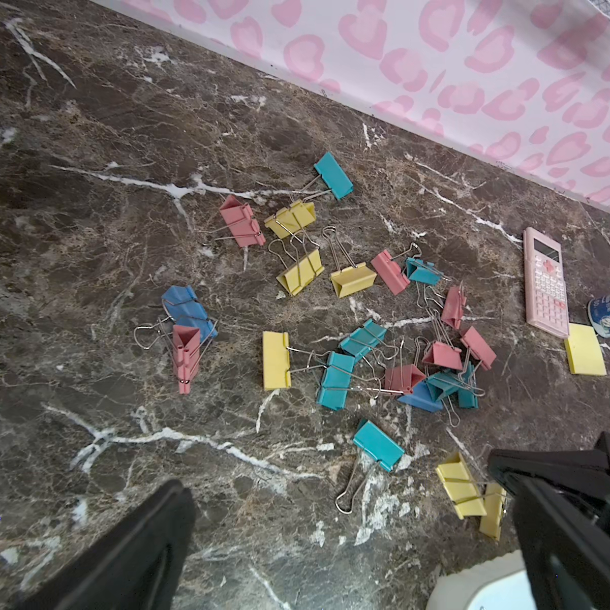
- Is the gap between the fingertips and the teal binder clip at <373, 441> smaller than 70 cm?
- Yes
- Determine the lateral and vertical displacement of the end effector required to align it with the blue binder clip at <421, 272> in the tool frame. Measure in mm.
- Right by 85 mm, then down by 73 mm
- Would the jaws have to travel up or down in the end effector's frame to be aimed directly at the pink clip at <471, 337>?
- Down
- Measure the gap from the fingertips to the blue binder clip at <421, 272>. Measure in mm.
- ~359 mm
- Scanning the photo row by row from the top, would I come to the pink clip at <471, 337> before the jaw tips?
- Yes
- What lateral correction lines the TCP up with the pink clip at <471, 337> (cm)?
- Right by 15.2 cm
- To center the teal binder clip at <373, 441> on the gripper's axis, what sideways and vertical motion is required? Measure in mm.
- Right by 20 mm, then down by 185 mm
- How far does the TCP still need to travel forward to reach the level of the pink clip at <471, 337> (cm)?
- ~31.2 cm
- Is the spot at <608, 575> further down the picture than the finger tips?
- Yes
